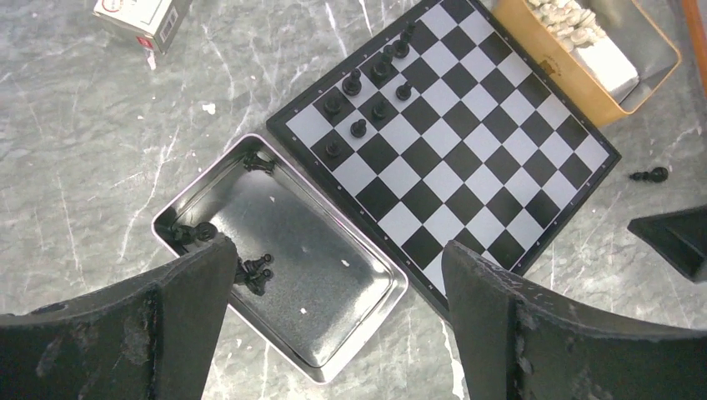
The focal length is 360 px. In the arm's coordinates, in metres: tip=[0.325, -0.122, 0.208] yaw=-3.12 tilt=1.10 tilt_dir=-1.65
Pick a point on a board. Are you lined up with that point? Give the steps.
Board: at (482, 160)
Going straight down, the gripper lands at: (308, 261)
Offset right in the picture ~ 0.176 m
Offset up in the picture ~ 0.105 m
Picture right, in the arm's axes = (cos(yaw), sin(yaw)) = (cos(-3.12), sin(-3.12)) = (-1.000, -0.022)
Picture up, in the arm's axes = (-sin(yaw), cos(yaw)) = (0.022, -1.000)
Move = offset right * picture right + offset up * picture up = 0.176 * (-1.000, -0.022) + 0.105 * (0.022, -1.000) = (-0.174, -0.109) m
Goal = tip + move = (0.325, -0.122) + (-0.174, -0.109) = (0.151, -0.231) m
Distance to move = sqrt((-0.174)**2 + (-0.109)**2) = 0.205 m
Lined up (within 0.02 m)? 0.205 >= 0.02, so no
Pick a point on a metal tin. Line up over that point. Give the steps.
Metal tin: at (337, 285)
Going straight down, the gripper lands at: (308, 261)
Offset right in the picture ~ 0.029 m
Offset up in the picture ~ -0.022 m
Picture right, in the arm's axes = (cos(yaw), sin(yaw)) = (cos(-3.12), sin(-3.12)) = (-1.000, -0.022)
Picture up, in the arm's axes = (-sin(yaw), cos(yaw)) = (0.022, -1.000)
Move = offset right * picture right + offset up * picture up = 0.029 * (-1.000, -0.022) + (-0.022) * (0.022, -1.000) = (-0.029, 0.021) m
Goal = tip + move = (0.325, -0.122) + (-0.029, 0.021) = (0.296, -0.101) m
Distance to move = sqrt((-0.029)**2 + 0.021**2) = 0.036 m
Already lined up (within 0.02 m)? 0.036 >= 0.02, so no
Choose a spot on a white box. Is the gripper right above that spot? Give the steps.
White box: at (141, 20)
Going straight down, the gripper lands at: (308, 261)
Offset right in the picture ~ -0.158 m
Offset up in the picture ~ 0.208 m
Picture right, in the arm's axes = (cos(yaw), sin(yaw)) = (cos(-3.12), sin(-3.12)) = (-1.000, -0.022)
Picture up, in the arm's axes = (-sin(yaw), cos(yaw)) = (0.022, -1.000)
Move = offset right * picture right + offset up * picture up = -0.158 * (-1.000, -0.022) + 0.208 * (0.022, -1.000) = (0.163, -0.205) m
Goal = tip + move = (0.325, -0.122) + (0.163, -0.205) = (0.488, -0.327) m
Distance to move = sqrt(0.163**2 + (-0.205)**2) = 0.262 m
Lined up (within 0.02 m)? 0.262 >= 0.02, so no
